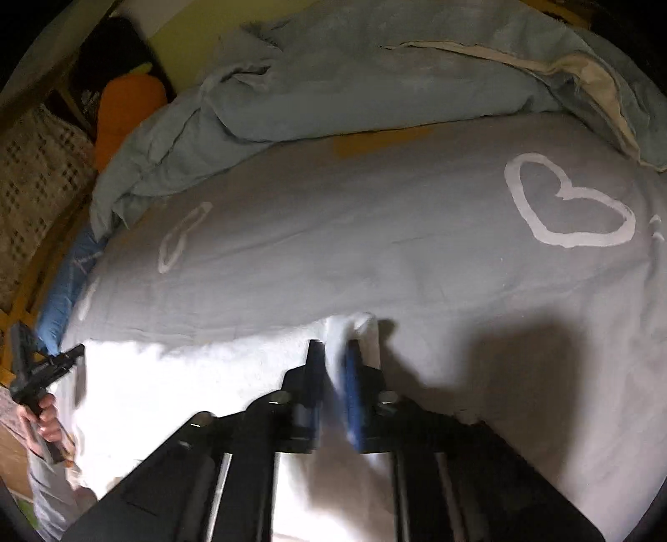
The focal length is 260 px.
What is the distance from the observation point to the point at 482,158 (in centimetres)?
19.3

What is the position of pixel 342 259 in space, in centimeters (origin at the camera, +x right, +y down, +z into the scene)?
(0.7, -1.6, 19.3)

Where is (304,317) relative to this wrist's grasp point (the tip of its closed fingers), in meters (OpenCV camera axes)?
(-0.021, -0.012, 0.044)

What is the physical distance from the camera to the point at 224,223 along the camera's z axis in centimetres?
31.0

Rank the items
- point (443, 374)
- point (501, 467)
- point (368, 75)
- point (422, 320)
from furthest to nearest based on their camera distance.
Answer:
point (368, 75) → point (422, 320) → point (443, 374) → point (501, 467)

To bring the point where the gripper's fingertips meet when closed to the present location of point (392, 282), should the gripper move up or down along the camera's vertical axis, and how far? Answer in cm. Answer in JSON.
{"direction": "up", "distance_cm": 3.6}

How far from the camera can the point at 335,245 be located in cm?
20.5

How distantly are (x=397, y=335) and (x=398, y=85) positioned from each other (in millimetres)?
288

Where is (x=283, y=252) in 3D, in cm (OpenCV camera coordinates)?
(-4.4, -2.6, 22.5)

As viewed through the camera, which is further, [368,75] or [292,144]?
[292,144]

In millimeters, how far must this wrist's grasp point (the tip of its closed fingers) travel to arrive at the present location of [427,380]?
52

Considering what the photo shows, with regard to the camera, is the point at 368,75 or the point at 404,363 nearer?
the point at 404,363

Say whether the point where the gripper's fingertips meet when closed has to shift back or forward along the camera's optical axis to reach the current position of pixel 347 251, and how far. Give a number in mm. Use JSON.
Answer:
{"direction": "forward", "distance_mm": 67}

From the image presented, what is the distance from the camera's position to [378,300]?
0.161 metres

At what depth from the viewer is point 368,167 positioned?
24.9cm

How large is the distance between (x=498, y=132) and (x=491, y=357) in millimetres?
247

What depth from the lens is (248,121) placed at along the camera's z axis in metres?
0.341

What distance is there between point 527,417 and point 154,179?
775mm

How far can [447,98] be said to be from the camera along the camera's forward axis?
0.735 feet

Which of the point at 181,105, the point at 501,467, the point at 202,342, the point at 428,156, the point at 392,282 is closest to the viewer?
the point at 501,467

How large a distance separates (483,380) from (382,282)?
90 millimetres

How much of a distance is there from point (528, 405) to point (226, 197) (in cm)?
41.8

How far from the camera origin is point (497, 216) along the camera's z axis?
0.156 metres

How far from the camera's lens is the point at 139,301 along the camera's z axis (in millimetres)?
297

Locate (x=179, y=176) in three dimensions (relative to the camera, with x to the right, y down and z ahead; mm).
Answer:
(-346, -237, 469)

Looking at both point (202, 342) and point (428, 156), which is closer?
point (202, 342)

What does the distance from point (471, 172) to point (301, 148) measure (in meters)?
0.244
